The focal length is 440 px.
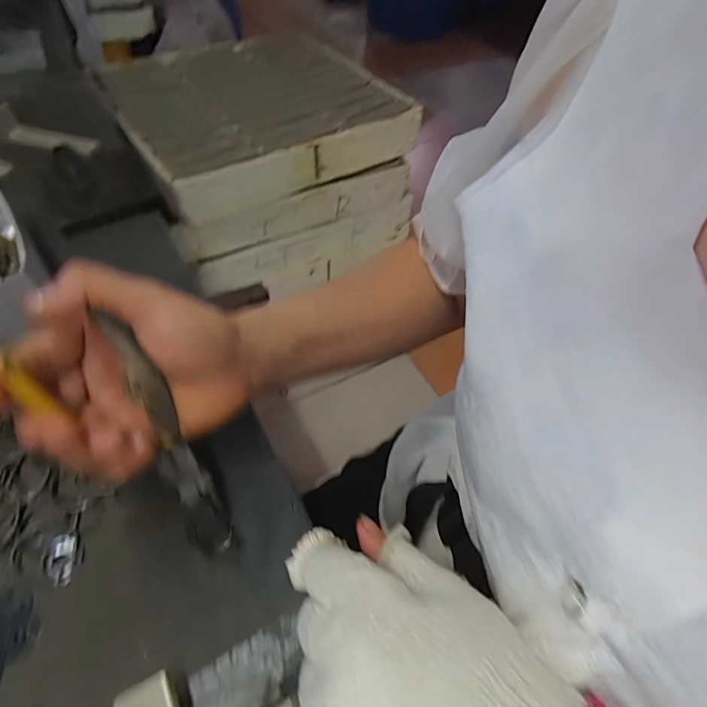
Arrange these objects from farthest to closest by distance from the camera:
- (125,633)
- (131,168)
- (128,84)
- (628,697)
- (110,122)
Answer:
(128,84), (110,122), (131,168), (125,633), (628,697)

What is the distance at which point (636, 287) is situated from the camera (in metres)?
0.173

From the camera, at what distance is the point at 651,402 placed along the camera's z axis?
166 mm

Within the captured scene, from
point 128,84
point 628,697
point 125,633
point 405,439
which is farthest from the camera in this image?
point 128,84

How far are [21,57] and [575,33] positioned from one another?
0.778 m

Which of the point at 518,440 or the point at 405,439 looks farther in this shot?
the point at 405,439

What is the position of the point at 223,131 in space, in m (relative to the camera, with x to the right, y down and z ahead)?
(-0.240, -0.408, 0.819)

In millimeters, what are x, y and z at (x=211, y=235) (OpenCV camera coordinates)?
(-253, -210, 794)

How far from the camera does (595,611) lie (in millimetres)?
167

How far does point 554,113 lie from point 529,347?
0.386 feet

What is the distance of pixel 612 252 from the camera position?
181 mm

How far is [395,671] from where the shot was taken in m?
0.161

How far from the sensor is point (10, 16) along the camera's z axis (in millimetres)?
629

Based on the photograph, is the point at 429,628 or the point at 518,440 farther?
the point at 518,440

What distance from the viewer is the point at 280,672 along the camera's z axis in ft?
0.759

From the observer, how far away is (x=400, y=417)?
1.590 feet

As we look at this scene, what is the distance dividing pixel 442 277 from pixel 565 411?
0.553 feet

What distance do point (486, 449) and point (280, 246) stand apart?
2.488 feet

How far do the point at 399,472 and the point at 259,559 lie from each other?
6.29 inches

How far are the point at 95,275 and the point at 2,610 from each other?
19.8cm

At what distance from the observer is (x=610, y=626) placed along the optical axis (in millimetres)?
162

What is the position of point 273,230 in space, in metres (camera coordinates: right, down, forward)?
(-0.154, -0.237, 0.857)

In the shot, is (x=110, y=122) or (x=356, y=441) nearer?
(x=356, y=441)
